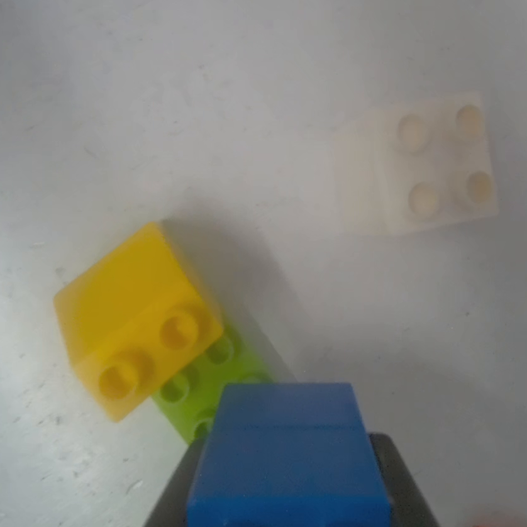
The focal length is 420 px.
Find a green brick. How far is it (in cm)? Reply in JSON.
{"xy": [189, 396], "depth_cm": 11.4}
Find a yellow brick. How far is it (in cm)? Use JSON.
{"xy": [139, 315], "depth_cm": 10.2}
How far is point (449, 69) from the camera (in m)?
0.149
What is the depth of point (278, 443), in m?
0.081
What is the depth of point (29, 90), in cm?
12.4
